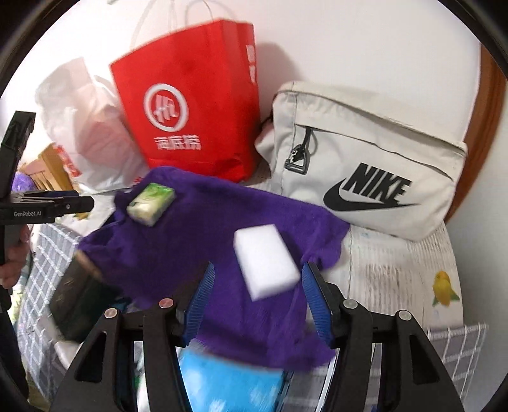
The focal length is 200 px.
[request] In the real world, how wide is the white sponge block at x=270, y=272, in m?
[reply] 0.059 metres.
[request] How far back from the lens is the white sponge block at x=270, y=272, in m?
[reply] 0.203 metres.
